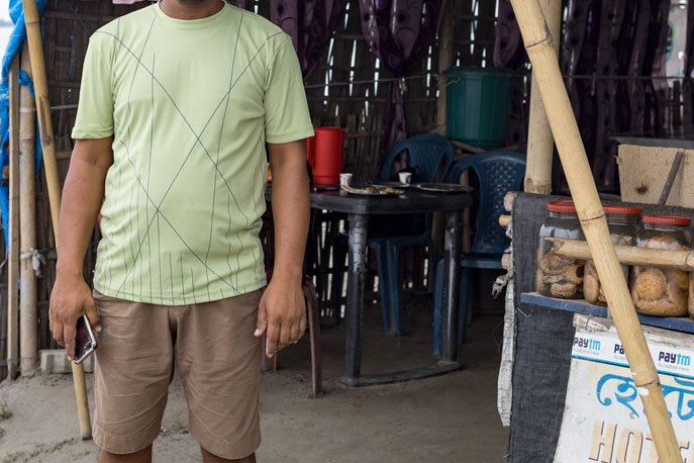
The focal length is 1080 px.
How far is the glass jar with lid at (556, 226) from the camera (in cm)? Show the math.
Edges: (562, 199), (558, 298)
True size ≈ 27.5 cm
Apparent size = √((562 − 558)² + (298 − 199)²) = 99 px
Distance from the camera = focal length × true size ÷ apparent size = 1080 × 27.5 ÷ 99 = 300.0 cm
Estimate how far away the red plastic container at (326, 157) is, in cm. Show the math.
Edges: (328, 126), (324, 189)
True size ≈ 31.7 cm
Apparent size = √((328 − 324)² + (189 − 126)²) = 63 px
Distance from the camera = focal length × true size ÷ apparent size = 1080 × 31.7 ÷ 63 = 543.4 cm
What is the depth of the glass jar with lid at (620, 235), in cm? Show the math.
Edges: (622, 205), (598, 305)
True size ≈ 27.7 cm
Apparent size = √((622 − 598)² + (305 − 205)²) = 103 px
Distance from the camera = focal length × true size ÷ apparent size = 1080 × 27.7 ÷ 103 = 290.4 cm
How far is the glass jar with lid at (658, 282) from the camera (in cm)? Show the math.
Edges: (663, 214), (658, 317)
True size ≈ 26.1 cm
Apparent size = √((663 − 658)² + (317 − 214)²) = 103 px
Distance from the camera = focal length × true size ÷ apparent size = 1080 × 26.1 ÷ 103 = 273.7 cm
